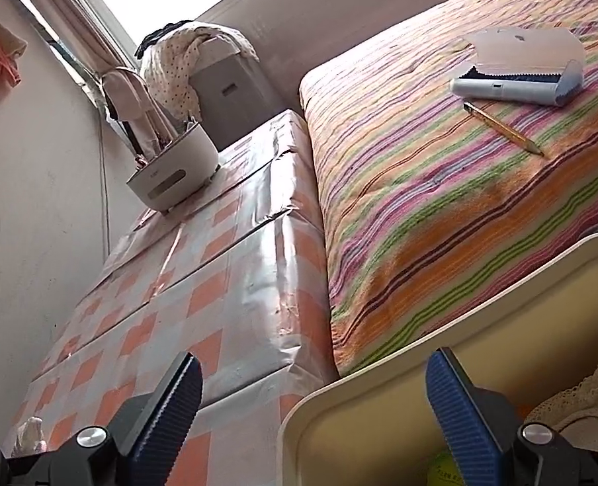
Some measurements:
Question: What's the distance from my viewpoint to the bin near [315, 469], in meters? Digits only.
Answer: 0.19

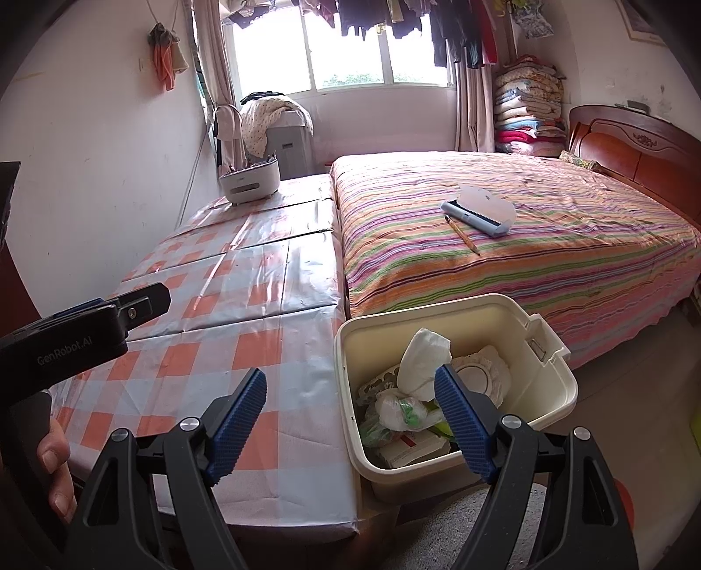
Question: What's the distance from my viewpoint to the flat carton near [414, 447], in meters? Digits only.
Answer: 0.24

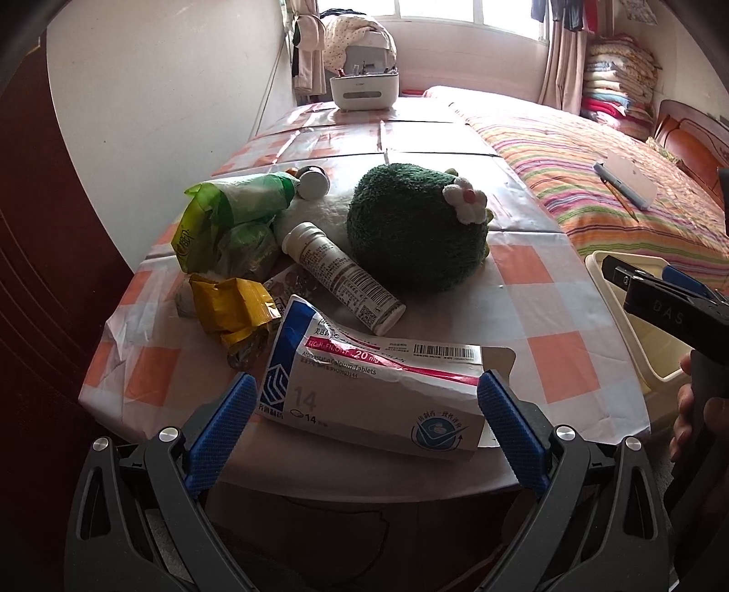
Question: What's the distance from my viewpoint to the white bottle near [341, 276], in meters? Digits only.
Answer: 0.19

